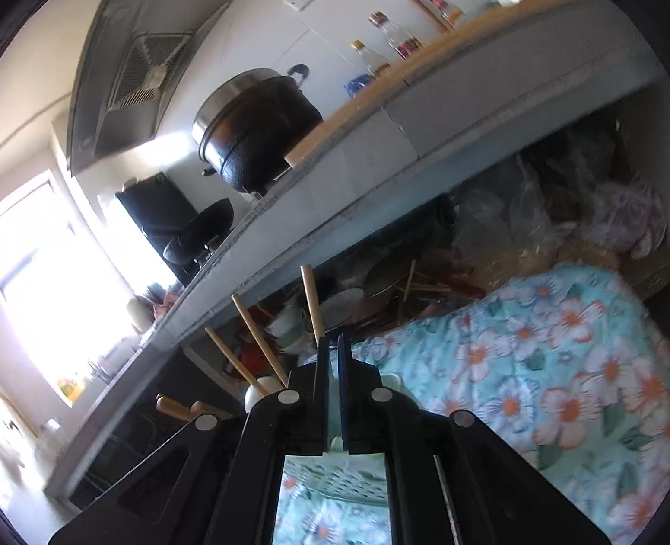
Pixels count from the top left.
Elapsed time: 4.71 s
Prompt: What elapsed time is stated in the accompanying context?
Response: 4.71 s

Prompt: camera to the spot at (541, 156) distance pls
Response: The z-distance from the camera to the spot at (541, 156) is 0.407 meters.

Prompt: From the camera's point of view, is the holder at (332, 483) or the spot at (530, 241) farther away?
Response: Between the holder at (332, 483) and the spot at (530, 241), the one that lies farther from the camera is the spot at (530, 241).

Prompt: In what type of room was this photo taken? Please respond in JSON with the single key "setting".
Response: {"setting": "kitchen"}

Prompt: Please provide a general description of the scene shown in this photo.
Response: The photo shows a tilted view of a cluttered kitchen, with a counter that holds cookware and several small bottles. Beneath the counter are dishes, plastic bags and a light blue floral cloth. The dark jaws of a gripper are in the foreground, near a pale basket and several wooden sticks or handles.

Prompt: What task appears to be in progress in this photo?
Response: Possibly handling wooden-handled kitchen utensils

Prompt: depth from camera for the spot at (148, 385)
Response: In camera coordinates, the spot at (148, 385) has a depth of 0.860 meters.

Prompt: Which of the two, the spot at (397, 285) or the black pot at (254, 128), is further from the camera?
Response: For the spot at (397, 285) versus the black pot at (254, 128), the deeper object is the spot at (397, 285).

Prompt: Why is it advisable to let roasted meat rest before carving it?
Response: Resting allows the juices to redistribute, so that less moisture is lost when the meat is carved.

